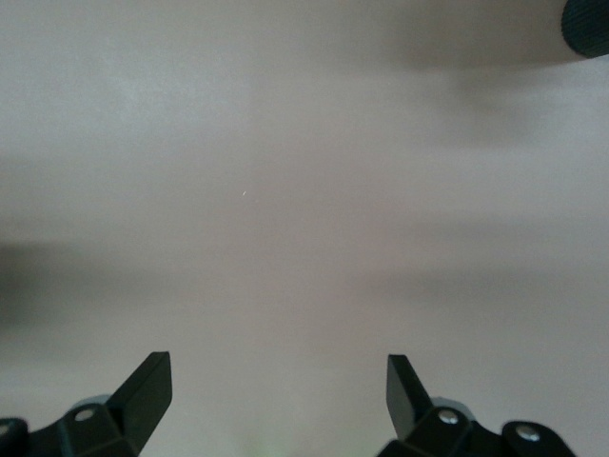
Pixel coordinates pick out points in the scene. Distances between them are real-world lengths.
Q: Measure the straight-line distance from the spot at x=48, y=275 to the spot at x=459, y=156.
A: Roughly 64.2 centimeters.
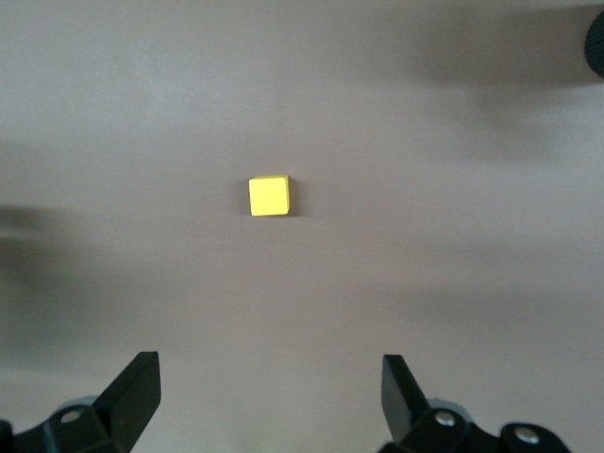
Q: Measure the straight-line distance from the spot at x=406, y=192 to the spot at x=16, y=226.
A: Roughly 61.0 centimeters.
